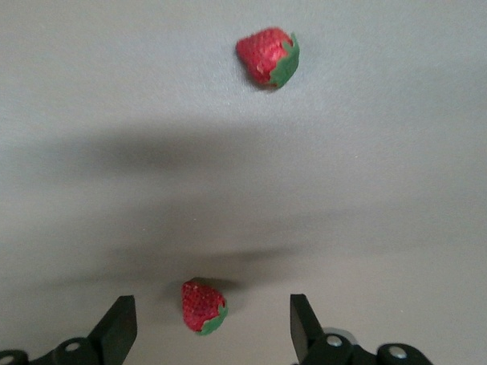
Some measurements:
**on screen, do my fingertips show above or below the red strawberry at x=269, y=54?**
below

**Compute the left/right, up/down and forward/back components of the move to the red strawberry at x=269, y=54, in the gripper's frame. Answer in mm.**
right: 31 mm; up: 135 mm; forward: 20 mm

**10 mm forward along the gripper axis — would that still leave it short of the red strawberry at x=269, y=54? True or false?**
true

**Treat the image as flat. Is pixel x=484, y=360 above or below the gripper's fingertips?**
below

